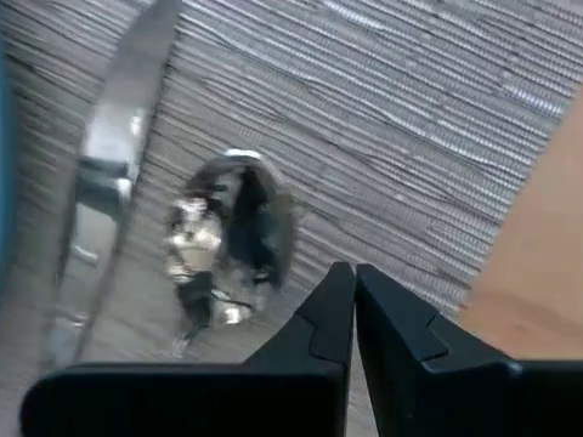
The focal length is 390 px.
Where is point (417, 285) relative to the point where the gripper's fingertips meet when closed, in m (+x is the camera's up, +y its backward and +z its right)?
(-0.001, -0.007, 0.017)

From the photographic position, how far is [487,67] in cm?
10.2

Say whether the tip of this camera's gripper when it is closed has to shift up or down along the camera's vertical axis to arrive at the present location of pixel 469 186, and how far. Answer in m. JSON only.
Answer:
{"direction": "up", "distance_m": 0.028}

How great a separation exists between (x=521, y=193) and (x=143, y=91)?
0.382ft

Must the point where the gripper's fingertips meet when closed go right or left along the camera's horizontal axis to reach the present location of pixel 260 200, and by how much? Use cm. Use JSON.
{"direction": "left", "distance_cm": 2.9}

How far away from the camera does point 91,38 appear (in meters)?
0.128

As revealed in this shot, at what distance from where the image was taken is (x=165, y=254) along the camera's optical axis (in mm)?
133

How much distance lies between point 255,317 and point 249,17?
3.58 inches

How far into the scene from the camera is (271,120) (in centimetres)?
11.8

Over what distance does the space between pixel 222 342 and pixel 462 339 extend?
0.089 meters

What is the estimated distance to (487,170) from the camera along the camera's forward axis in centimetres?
10.6

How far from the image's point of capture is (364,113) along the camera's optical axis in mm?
112

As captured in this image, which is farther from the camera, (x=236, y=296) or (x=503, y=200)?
(x=236, y=296)

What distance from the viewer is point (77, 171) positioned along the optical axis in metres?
0.136

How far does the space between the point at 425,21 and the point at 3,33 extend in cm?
13.3

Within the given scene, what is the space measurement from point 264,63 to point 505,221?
0.083 metres

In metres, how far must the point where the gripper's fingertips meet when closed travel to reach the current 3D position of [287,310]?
0.030

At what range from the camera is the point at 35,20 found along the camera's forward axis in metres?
0.132

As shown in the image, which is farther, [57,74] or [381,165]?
[57,74]

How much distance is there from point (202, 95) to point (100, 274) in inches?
2.79

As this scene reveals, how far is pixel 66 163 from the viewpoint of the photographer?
137 millimetres

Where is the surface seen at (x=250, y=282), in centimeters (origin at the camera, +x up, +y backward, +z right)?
(-2.0, -12.7, -1.3)

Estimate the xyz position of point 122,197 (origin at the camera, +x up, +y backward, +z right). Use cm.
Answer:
(0.7, -13.4, -5.5)

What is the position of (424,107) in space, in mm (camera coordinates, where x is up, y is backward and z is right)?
(31, -107, 37)
